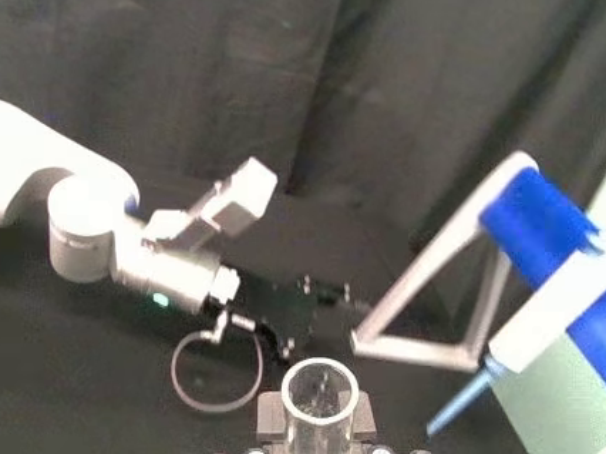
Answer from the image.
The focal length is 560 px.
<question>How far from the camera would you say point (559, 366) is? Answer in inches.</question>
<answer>37.4 in from the camera.</answer>
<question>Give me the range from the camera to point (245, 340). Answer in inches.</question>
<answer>24.1 in or so.</answer>
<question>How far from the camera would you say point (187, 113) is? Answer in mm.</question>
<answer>It's about 841 mm away.</answer>
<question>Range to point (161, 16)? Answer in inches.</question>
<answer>Around 29.8 in.</answer>
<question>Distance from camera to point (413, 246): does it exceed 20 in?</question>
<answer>Yes</answer>
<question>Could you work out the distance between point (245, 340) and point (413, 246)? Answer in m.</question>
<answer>0.476 m or so.</answer>
